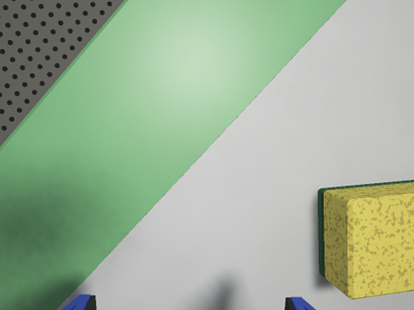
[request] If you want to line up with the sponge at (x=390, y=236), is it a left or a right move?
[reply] Right.
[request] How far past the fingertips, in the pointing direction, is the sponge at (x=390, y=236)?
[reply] 0.045 m.
